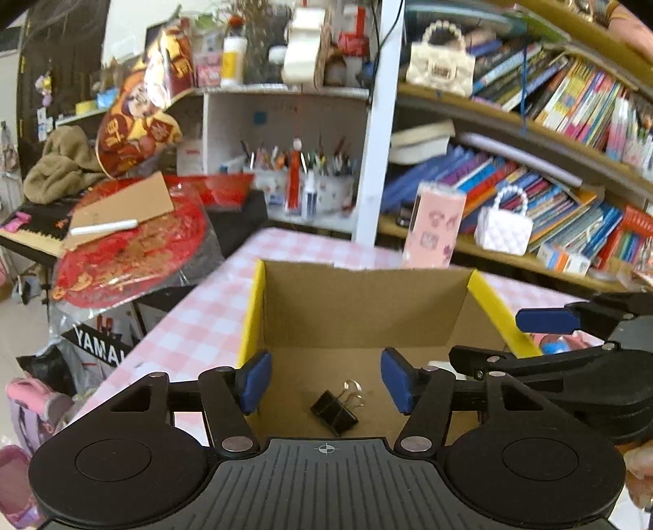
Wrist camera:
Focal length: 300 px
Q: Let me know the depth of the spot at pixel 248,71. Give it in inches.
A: around 22.5 in
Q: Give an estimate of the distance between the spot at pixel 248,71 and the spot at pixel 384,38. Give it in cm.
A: around 33.7 cm
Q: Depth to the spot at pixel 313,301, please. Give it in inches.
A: around 12.4 in
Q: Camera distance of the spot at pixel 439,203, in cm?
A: around 43.2 cm
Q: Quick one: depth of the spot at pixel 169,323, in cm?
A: around 35.8 cm
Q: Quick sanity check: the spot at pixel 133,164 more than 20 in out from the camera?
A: yes
